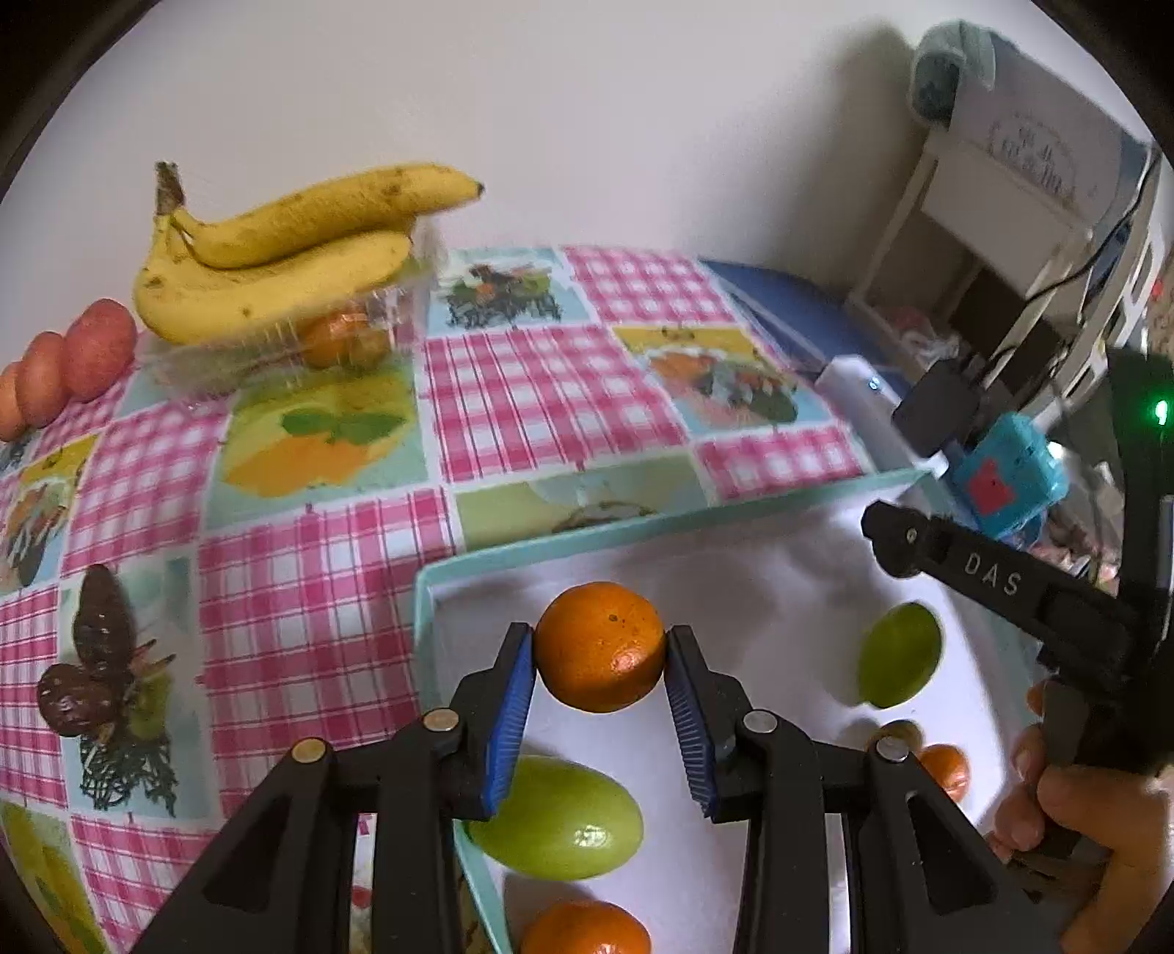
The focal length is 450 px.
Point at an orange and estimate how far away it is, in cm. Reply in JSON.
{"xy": [601, 637], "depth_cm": 10.4}
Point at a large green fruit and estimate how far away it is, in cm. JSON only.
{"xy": [569, 823], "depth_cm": 9.9}
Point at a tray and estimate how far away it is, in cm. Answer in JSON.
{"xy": [780, 588], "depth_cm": 19.2}
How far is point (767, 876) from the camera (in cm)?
3.9
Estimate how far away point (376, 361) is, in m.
0.218
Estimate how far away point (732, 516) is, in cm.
18.3
